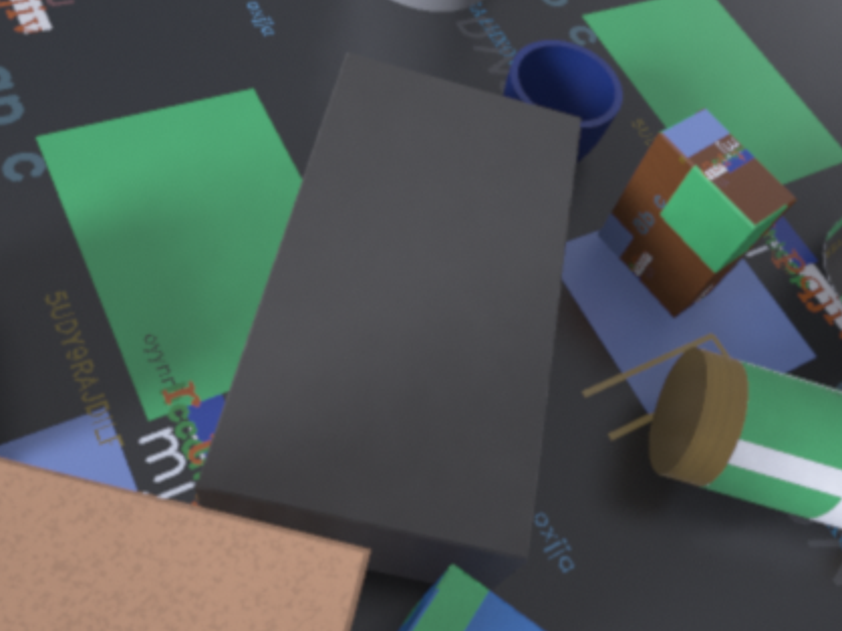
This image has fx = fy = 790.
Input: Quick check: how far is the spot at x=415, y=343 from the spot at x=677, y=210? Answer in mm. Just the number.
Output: 124
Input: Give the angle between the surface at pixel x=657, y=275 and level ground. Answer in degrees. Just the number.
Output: 90
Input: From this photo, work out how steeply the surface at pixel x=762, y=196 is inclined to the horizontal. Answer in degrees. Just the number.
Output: 0
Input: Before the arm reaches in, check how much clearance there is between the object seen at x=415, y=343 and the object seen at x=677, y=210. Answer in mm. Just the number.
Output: 26
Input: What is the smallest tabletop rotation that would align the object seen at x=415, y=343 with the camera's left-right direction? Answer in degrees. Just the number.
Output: 79
